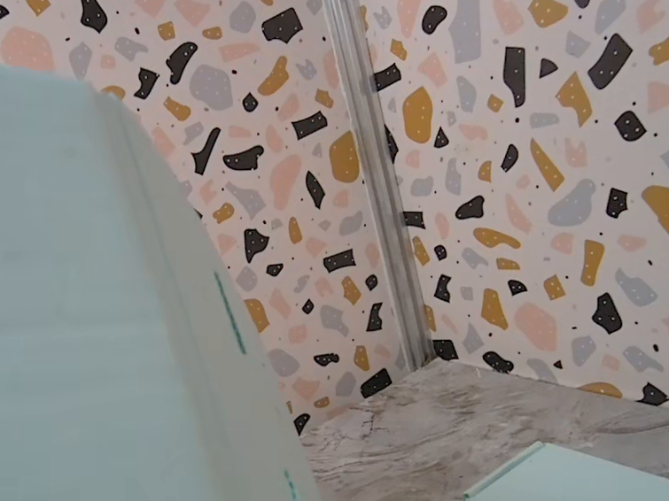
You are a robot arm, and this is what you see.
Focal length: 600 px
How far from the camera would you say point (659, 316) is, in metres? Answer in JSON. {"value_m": 0.691}
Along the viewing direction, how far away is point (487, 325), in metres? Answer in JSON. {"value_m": 0.867}
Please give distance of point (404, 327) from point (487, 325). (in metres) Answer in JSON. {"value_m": 0.135}
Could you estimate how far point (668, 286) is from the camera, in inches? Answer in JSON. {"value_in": 26.6}
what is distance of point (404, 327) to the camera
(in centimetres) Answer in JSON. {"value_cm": 95.9}
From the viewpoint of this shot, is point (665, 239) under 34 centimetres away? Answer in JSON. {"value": false}
